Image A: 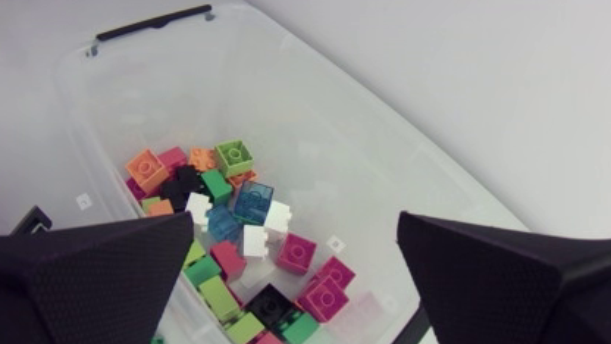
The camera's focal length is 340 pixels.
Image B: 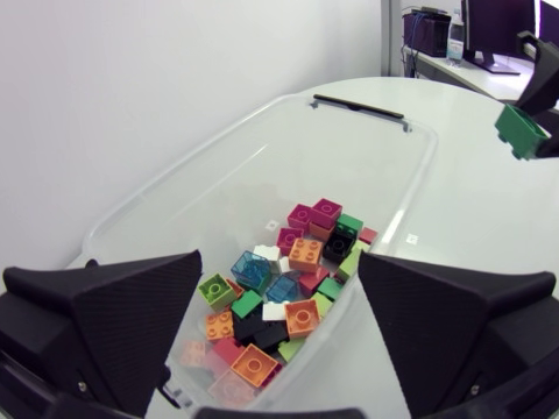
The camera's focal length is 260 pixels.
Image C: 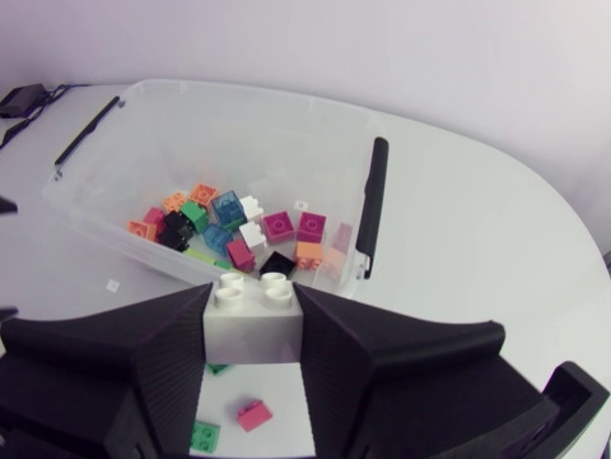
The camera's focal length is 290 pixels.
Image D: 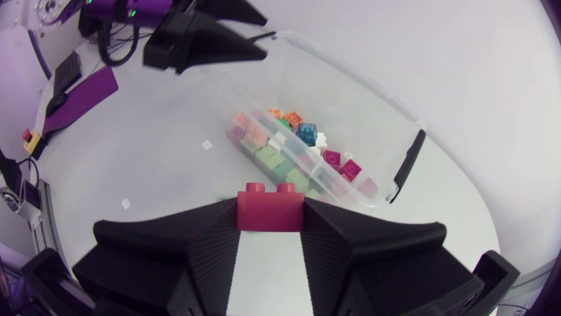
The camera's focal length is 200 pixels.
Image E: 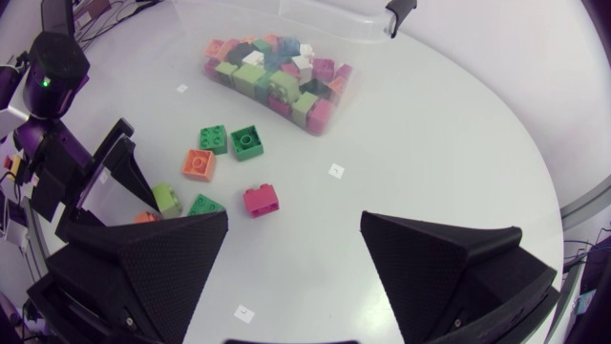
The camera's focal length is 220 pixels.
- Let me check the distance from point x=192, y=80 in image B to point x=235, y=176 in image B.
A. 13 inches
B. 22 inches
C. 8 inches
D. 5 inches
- A
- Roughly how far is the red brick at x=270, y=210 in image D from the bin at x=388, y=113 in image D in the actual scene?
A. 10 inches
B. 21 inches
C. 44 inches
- A
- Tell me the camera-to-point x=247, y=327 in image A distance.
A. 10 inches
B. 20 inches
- A
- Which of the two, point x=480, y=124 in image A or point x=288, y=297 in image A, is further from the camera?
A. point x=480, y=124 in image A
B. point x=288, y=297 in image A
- A
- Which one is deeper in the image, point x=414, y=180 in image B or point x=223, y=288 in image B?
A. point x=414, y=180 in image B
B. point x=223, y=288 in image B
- B
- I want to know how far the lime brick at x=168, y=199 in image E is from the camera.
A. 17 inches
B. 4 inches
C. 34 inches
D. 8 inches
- D
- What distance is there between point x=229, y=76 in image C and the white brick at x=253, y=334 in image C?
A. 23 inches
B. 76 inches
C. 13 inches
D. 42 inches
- A
